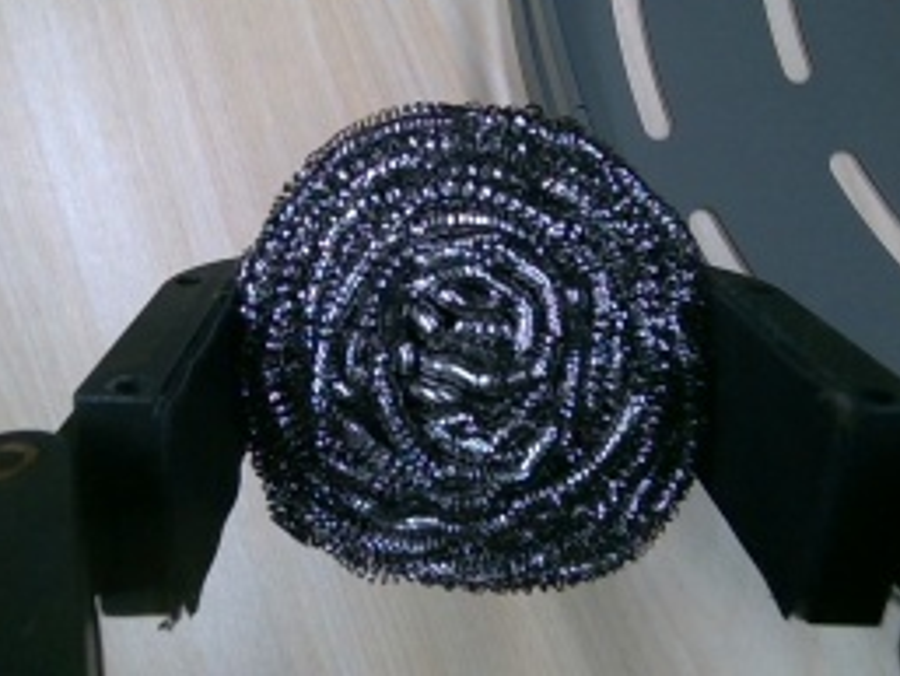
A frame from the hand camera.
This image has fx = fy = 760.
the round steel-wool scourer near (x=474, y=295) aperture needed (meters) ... 0.045
